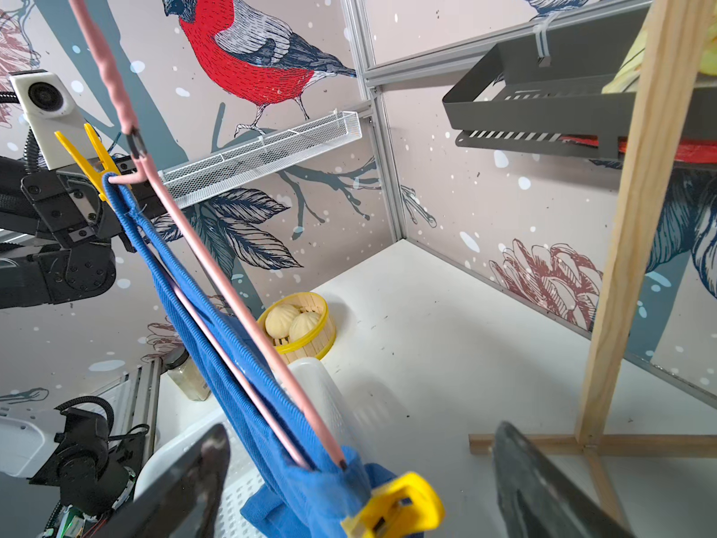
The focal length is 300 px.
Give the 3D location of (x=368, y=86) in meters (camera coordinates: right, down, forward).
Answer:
(0.024, -0.413, 0.727)

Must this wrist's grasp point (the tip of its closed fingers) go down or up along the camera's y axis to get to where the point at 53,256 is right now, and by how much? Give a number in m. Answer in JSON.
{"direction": "up", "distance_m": 0.063}

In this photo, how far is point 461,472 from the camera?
394 mm

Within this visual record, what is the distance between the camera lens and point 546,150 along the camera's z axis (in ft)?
1.04

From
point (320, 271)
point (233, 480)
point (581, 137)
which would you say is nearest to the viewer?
point (581, 137)

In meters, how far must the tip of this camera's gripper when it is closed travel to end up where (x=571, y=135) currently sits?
0.33

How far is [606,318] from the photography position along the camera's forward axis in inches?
10.63

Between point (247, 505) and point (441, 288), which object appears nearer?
point (247, 505)

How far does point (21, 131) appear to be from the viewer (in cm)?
52.3

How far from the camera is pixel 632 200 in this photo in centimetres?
21.5

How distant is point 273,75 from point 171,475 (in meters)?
0.76

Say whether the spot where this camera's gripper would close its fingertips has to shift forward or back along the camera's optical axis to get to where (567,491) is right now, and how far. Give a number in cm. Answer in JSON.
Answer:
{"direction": "back", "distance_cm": 3.2}

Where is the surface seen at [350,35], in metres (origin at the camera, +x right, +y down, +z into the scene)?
(-0.019, -0.512, 0.704)

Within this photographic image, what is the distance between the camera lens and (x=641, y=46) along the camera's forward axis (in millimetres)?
263

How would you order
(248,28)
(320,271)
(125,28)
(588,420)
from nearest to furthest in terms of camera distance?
(588,420), (125,28), (248,28), (320,271)

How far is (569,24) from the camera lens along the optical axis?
32.6cm

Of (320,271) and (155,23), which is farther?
(320,271)

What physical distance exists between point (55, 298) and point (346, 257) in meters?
0.65

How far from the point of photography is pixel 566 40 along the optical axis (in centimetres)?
34.0

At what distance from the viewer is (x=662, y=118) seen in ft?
0.61

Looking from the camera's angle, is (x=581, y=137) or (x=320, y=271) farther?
(x=320, y=271)

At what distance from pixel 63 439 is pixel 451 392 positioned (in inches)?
22.01

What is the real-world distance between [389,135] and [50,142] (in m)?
0.68

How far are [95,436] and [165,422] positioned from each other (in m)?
0.15

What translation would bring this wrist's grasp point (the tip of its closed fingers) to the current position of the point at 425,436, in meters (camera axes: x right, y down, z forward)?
(0.097, 0.177, 0.346)

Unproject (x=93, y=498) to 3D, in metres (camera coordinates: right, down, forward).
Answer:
(-0.385, 0.311, 0.443)

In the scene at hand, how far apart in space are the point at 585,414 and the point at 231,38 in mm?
827
